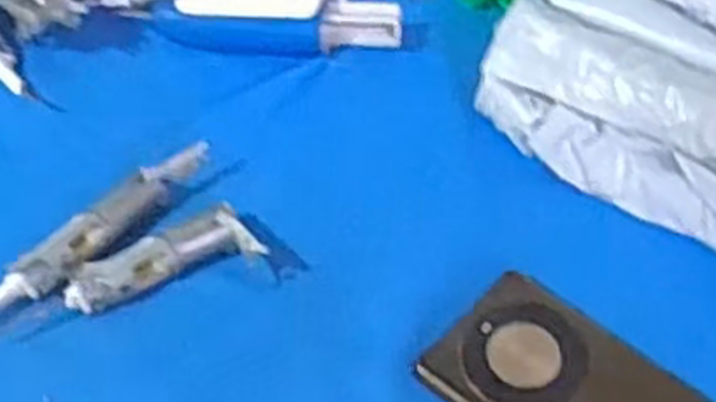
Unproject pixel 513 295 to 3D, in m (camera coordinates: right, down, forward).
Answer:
(0.072, 0.044, 0.496)

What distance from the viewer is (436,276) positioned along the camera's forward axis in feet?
1.666

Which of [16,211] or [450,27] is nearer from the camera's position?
[16,211]

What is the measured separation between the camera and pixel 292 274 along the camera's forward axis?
0.513 meters

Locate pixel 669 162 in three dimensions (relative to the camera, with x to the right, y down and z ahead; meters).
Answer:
(0.151, -0.019, 0.517)

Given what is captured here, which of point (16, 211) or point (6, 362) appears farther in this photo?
point (16, 211)

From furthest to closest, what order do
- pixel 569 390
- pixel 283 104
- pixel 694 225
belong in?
pixel 283 104 > pixel 694 225 > pixel 569 390

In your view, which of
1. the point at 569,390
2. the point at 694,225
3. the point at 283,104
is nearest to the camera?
the point at 569,390

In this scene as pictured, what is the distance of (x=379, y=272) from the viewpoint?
513 millimetres

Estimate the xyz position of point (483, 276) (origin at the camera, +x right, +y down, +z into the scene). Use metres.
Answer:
(0.060, 0.036, 0.507)

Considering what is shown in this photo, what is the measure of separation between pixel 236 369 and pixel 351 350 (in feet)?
0.173

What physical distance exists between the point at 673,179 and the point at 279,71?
0.216m

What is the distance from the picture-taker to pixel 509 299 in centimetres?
49.4

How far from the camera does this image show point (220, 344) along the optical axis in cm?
49.3

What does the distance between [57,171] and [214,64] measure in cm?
10.2

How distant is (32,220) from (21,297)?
5.3 cm

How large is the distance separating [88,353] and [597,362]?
229 mm

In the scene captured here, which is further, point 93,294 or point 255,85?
point 255,85

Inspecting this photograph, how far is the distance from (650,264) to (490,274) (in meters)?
0.102

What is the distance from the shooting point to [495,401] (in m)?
0.468

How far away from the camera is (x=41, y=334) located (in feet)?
1.631

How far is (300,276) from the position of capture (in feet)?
1.680

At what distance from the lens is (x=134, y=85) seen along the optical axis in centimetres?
58.9
